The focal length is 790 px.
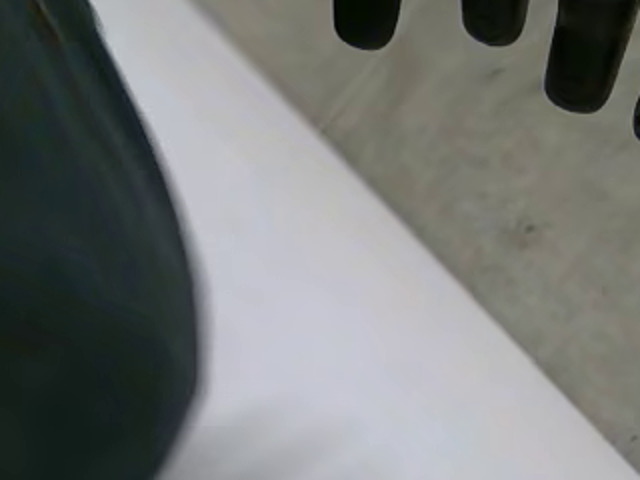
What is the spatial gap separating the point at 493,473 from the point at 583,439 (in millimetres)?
178

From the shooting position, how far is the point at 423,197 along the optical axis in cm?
72.0

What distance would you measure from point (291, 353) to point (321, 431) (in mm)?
54

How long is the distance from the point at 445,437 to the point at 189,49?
0.42m

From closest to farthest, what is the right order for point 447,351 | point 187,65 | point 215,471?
point 215,471 → point 447,351 → point 187,65

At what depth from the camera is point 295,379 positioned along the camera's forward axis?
0.41 metres

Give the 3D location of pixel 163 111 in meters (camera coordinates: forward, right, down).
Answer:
(0.570, -0.110, -0.090)

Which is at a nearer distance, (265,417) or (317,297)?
(265,417)

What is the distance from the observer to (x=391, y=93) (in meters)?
0.73

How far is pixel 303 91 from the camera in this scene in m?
0.77

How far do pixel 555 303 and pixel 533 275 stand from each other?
3.0 cm

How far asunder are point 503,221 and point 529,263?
0.04m

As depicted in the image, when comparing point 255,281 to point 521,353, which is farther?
point 521,353

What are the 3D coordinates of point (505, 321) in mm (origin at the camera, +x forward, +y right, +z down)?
(687, 163, 72)

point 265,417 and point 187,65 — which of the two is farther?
point 187,65

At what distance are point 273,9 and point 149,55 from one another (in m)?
0.19

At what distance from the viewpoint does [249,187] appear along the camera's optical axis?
1.851ft

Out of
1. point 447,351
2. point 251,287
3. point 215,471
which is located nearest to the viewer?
point 215,471

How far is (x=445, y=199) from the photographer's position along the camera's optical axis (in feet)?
2.33

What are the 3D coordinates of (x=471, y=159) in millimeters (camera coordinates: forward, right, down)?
(696, 132, -70)

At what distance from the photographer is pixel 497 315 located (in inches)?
27.19

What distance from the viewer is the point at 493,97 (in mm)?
683

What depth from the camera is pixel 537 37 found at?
660mm
